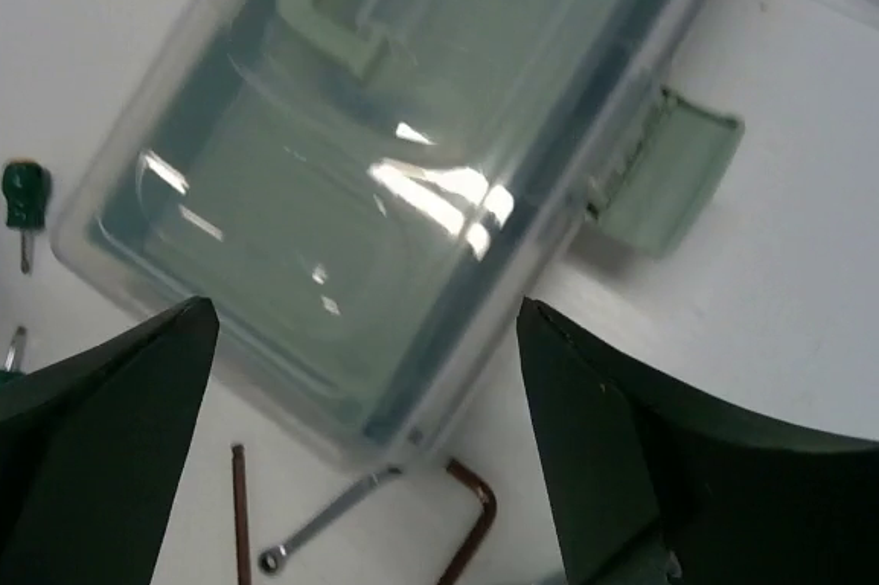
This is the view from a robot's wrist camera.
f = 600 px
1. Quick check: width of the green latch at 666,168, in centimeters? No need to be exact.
I'd estimate 5 centimeters.
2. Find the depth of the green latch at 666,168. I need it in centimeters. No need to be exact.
33 centimeters.
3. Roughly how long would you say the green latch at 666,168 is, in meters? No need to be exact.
0.09 meters, roughly.
